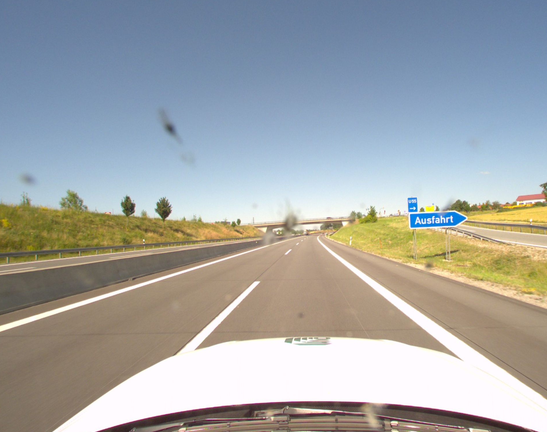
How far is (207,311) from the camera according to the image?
5.62m

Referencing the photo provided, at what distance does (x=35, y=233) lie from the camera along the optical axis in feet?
98.6

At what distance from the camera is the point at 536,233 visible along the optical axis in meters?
21.9

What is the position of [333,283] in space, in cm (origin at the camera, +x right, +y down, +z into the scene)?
(180, 197, 804)

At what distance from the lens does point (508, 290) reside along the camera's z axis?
20.9 feet

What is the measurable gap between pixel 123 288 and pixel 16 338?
3.90 meters

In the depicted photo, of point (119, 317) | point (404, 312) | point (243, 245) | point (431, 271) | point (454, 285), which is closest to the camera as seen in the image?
point (404, 312)

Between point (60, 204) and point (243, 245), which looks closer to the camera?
point (243, 245)

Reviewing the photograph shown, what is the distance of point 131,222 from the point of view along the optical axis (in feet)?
164

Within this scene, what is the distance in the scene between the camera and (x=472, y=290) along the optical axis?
21.1ft

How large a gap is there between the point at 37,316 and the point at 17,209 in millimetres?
35492

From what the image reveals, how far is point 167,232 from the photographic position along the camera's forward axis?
56538 mm

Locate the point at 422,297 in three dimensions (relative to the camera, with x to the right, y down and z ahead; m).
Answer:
(3.42, 1.83, 5.96)

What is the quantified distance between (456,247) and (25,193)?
47.5 meters

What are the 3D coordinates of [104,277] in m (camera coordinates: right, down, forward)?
(-5.20, 1.92, 9.31)

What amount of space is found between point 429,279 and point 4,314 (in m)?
10.4

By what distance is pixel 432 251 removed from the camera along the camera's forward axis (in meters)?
19.9

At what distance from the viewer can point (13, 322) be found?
5434 mm

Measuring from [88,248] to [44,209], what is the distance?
1351 cm

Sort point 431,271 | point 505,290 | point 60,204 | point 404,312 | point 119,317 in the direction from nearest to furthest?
point 404,312
point 119,317
point 505,290
point 431,271
point 60,204

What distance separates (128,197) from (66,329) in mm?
46685

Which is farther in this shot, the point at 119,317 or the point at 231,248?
the point at 231,248

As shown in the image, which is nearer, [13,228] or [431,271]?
[431,271]
